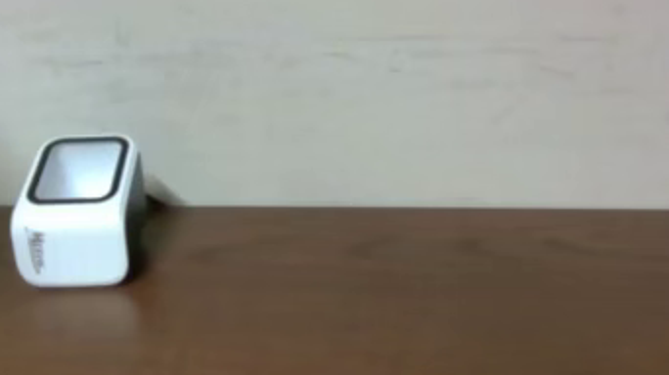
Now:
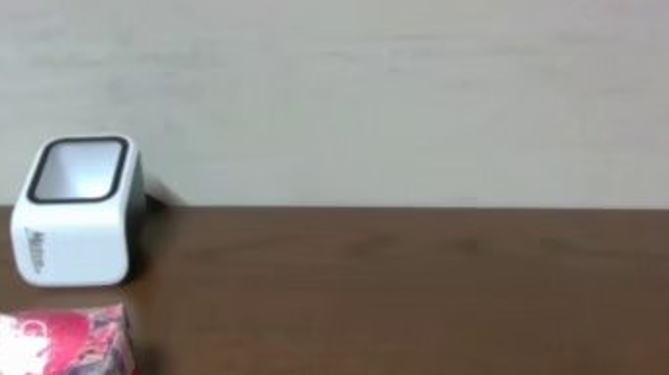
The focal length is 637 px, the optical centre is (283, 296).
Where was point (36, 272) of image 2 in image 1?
[36, 273]
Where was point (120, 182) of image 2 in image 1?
[120, 182]
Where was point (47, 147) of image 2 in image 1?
[47, 147]
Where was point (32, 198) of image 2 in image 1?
[32, 198]
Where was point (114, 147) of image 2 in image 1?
[114, 147]
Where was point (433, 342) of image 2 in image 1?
[433, 343]
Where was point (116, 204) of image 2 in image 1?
[116, 204]
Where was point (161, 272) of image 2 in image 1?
[162, 272]
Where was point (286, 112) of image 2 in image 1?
[286, 112]
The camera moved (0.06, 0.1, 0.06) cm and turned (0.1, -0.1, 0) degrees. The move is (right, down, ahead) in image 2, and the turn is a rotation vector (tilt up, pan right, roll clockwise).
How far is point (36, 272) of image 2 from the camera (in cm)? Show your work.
Same point in image 1: (36, 273)
Lens distortion: small
Corrected for the turn = (36, 273) rotated by (-0.1, 0.1, 0) degrees = (37, 274)
Disparity in y = 274 - 272 = 2 px, too small to triangulate
Depth by eye ≈ 48.8 cm
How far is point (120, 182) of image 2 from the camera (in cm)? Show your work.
Same point in image 1: (120, 182)
Lens distortion: small
Corrected for the turn = (120, 182) rotated by (-0.1, 0.1, 0) degrees = (121, 183)
Disparity in x = 121 - 120 = 1 px, too small to triangulate
Depth by eye ≈ 49.4 cm
